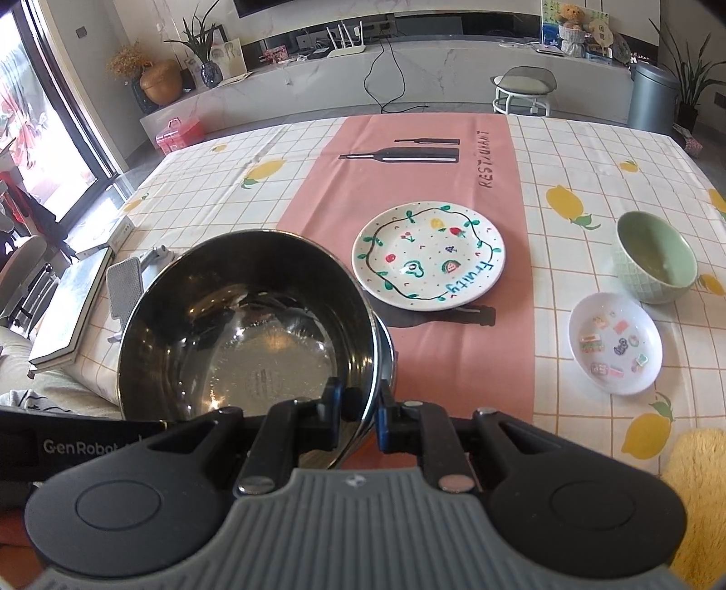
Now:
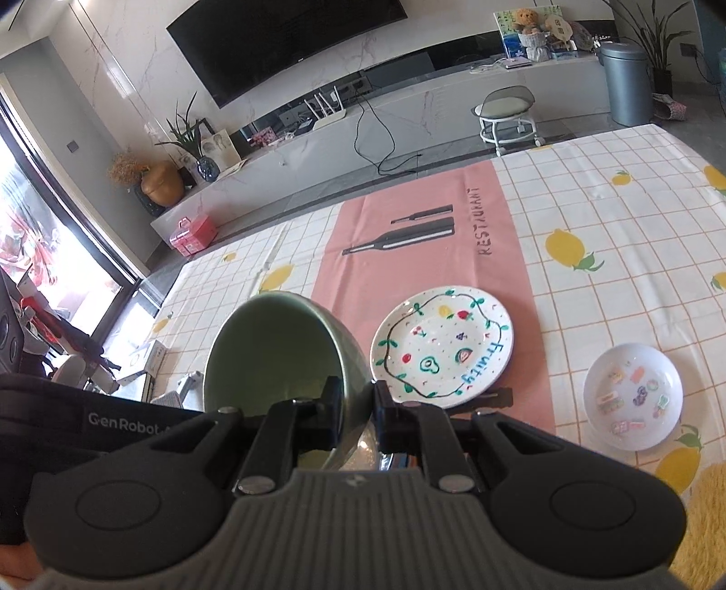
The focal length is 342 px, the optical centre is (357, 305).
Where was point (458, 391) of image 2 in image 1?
[441, 298]
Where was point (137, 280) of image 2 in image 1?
[114, 175]
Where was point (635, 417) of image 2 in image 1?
[614, 364]
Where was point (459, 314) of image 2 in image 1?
[452, 230]
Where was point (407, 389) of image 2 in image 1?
[387, 286]
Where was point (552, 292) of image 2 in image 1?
[547, 235]
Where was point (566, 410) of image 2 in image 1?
[548, 343]
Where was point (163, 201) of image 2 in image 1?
[158, 99]
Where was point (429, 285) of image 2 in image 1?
[424, 198]
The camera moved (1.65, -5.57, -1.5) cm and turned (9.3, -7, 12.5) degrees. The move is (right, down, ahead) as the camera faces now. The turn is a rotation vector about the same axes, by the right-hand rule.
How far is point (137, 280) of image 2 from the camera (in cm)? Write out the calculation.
Same point in image 1: (114, 175)
Lens distortion: too large to triangulate
Depth ≈ 235.6 cm
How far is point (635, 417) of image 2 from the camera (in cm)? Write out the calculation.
Same point in image 1: (614, 364)
Lens distortion: too large to triangulate
Depth ≈ 19.3 cm
